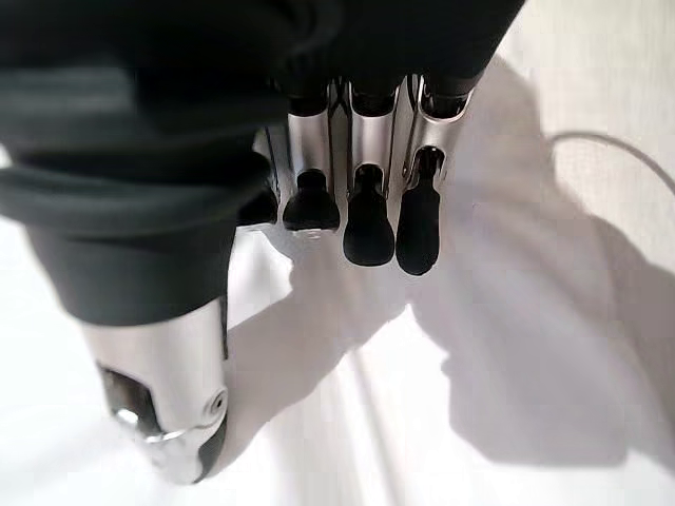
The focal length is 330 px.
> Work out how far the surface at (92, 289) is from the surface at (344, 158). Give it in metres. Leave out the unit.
0.088
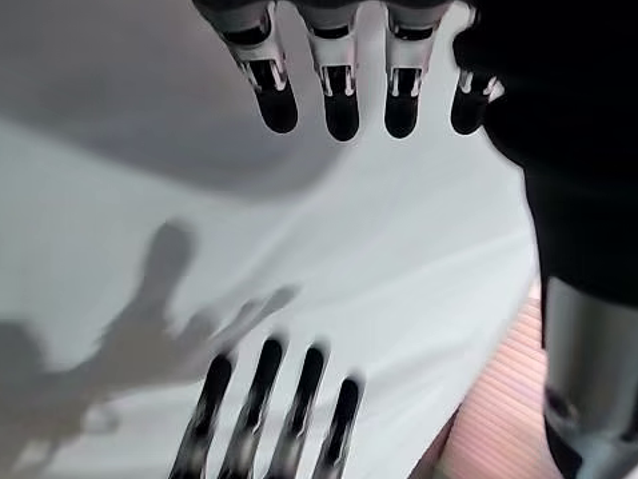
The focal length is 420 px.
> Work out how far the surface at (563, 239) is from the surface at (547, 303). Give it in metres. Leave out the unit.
0.020
